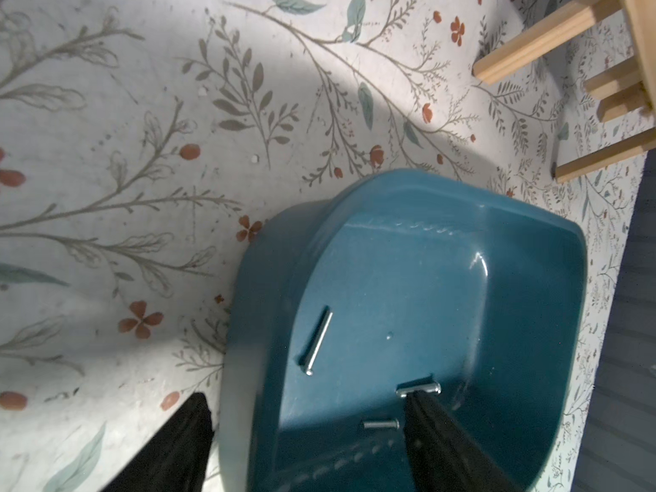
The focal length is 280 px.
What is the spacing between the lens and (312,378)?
0.157 metres

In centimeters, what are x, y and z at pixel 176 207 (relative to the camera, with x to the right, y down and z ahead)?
(-6.1, -1.4, 10.8)

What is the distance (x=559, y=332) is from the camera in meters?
0.220

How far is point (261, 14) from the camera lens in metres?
0.119

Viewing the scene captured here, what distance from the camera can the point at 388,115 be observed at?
172 mm

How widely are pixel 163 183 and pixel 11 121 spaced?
4.4 centimetres

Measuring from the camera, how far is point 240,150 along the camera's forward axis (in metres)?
0.121

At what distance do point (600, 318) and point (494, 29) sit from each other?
20.75 inches

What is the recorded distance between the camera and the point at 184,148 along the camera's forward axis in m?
0.107

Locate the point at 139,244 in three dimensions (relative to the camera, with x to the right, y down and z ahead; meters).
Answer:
(-0.072, -0.001, 0.102)

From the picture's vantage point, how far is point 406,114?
181 millimetres

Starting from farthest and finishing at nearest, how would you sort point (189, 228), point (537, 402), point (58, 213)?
point (537, 402) → point (189, 228) → point (58, 213)

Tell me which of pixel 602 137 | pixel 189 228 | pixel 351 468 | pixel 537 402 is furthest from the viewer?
pixel 602 137

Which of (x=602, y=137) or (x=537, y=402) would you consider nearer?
(x=537, y=402)

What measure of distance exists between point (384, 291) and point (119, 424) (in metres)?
0.146

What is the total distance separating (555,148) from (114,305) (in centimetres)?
41.3

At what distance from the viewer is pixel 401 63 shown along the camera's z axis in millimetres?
173

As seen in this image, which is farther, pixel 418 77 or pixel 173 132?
pixel 418 77

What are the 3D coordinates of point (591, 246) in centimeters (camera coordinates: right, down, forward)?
(38.4, 0.0, 45.2)

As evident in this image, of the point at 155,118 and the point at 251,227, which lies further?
the point at 251,227

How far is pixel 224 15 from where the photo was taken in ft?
0.362

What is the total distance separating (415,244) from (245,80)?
13.8 centimetres

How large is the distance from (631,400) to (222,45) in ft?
2.667
